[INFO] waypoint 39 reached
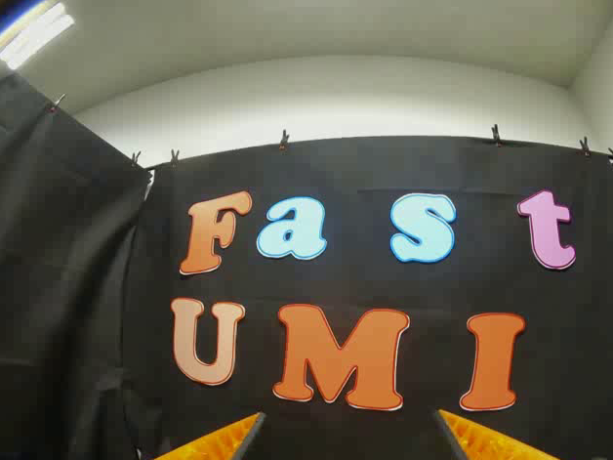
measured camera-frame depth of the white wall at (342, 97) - 1632 millimetres
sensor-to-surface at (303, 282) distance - 941 millimetres
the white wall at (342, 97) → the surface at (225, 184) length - 879 millimetres
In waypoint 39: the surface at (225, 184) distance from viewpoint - 1273 millimetres
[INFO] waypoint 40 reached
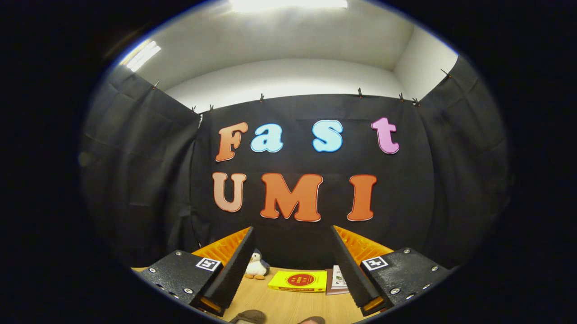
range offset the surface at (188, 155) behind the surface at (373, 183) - 372 millimetres
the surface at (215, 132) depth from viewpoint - 1169 millimetres
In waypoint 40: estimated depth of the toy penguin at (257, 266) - 570 millimetres
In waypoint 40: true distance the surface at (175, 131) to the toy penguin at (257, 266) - 1397 millimetres
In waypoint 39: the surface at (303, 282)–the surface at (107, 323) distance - 845 millimetres
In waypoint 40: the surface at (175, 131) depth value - 1011 millimetres
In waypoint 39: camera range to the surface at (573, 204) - 752 millimetres
